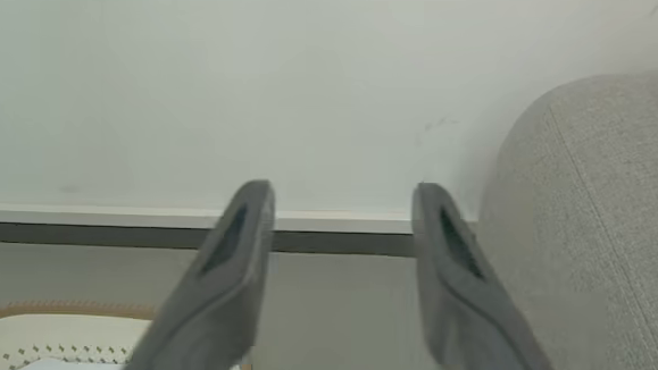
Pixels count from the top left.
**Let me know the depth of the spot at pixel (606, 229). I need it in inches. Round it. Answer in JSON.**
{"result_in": 13}

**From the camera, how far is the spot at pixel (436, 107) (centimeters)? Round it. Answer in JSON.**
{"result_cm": 64}

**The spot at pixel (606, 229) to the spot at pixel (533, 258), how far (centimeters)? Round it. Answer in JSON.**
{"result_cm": 6}

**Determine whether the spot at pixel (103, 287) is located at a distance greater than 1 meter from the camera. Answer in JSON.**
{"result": false}

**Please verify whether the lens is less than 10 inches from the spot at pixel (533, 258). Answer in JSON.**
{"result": false}

